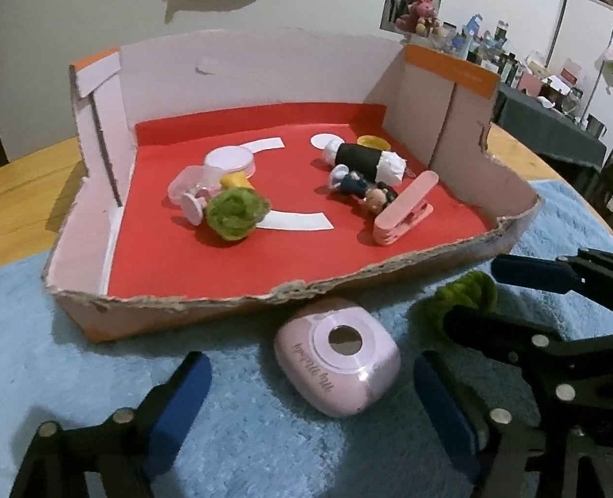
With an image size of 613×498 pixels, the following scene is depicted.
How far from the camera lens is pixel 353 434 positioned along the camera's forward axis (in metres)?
0.106

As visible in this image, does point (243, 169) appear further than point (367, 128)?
No

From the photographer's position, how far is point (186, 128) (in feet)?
0.824

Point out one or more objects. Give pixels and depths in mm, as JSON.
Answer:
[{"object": "red-floored cardboard box", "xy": [175, 306], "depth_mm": 93}]

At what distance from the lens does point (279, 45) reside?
0.229 meters

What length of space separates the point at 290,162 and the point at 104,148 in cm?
14.8

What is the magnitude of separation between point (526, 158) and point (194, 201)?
0.500 metres

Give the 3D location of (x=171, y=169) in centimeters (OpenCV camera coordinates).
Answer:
(-11.1, -6.7, 22.5)

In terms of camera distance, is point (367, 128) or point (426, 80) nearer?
point (426, 80)

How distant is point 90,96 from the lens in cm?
13.3

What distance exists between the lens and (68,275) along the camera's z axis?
4.05 inches

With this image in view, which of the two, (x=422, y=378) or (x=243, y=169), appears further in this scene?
(x=243, y=169)

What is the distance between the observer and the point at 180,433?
0.244ft

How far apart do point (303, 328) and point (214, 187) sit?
0.382 feet

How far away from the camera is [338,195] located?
216 mm

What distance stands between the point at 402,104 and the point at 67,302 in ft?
1.080

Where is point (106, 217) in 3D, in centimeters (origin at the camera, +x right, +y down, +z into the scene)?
(-13.1, -2.3, 16.6)

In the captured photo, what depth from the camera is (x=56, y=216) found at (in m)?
0.190
